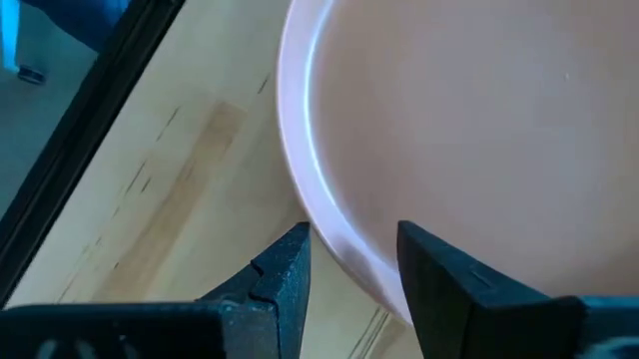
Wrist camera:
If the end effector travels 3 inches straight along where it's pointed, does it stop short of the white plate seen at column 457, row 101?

Nope.

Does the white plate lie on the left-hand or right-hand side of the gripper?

Right.

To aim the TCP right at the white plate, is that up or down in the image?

Up.

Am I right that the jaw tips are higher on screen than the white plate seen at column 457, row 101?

Nope.

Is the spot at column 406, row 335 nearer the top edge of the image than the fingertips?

Nope.

